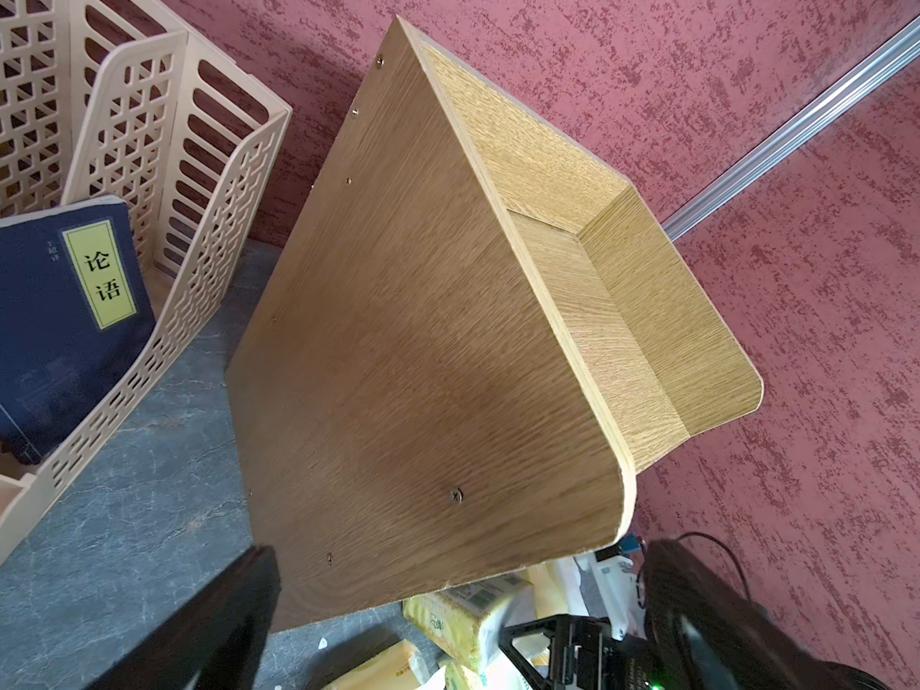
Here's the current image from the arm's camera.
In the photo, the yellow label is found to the left of the gripper.
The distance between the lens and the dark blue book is 28.2 centimeters.
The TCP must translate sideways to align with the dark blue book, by 32.6 centimeters to the left.
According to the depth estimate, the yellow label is 31.4 centimeters from the camera.
